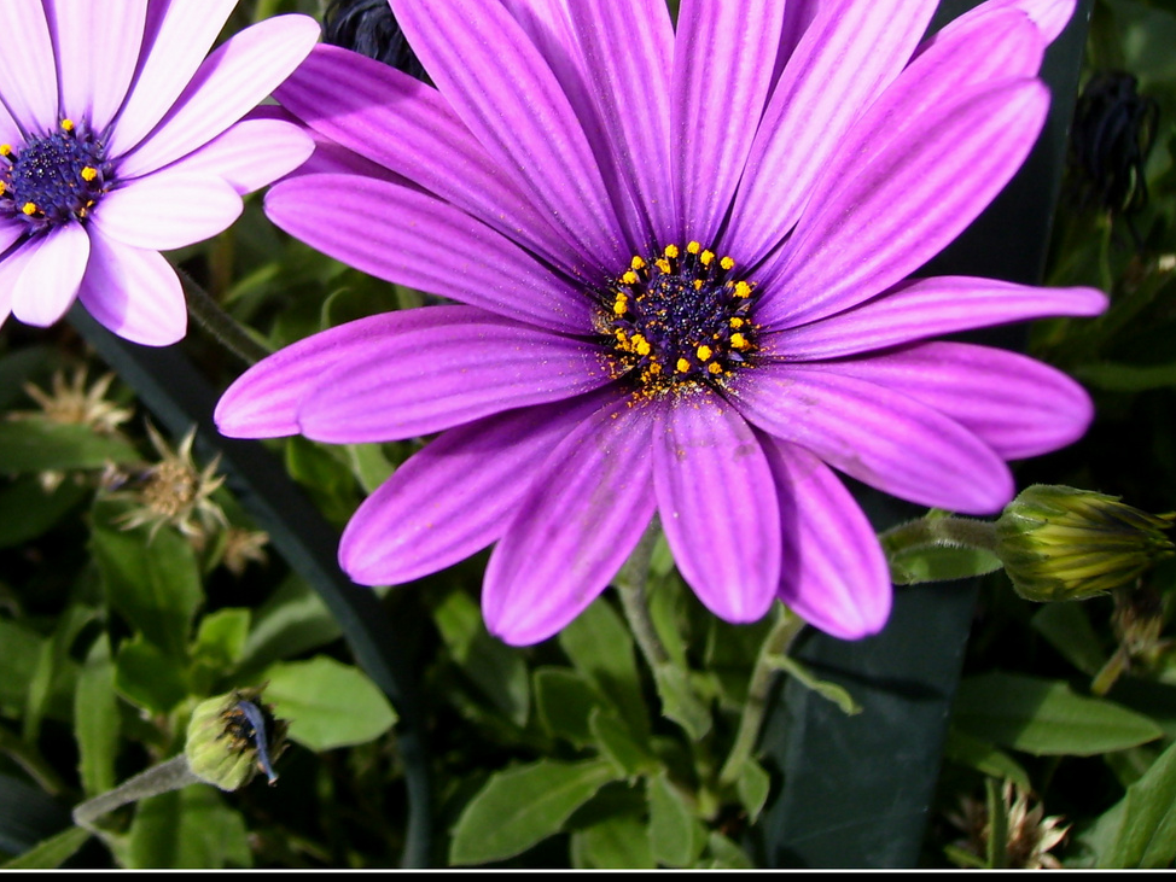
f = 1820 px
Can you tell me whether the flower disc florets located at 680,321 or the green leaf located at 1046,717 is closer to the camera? The flower disc florets is nearer.
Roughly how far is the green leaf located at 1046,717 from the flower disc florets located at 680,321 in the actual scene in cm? About 7.2 centimeters.
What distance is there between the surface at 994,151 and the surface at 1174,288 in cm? My estimate is 9.2 centimeters.
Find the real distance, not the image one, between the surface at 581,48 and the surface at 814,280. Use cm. approx 2.3 centimeters
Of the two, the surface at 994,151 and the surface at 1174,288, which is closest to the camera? the surface at 994,151
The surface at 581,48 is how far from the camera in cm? The depth is 13.0 centimeters.
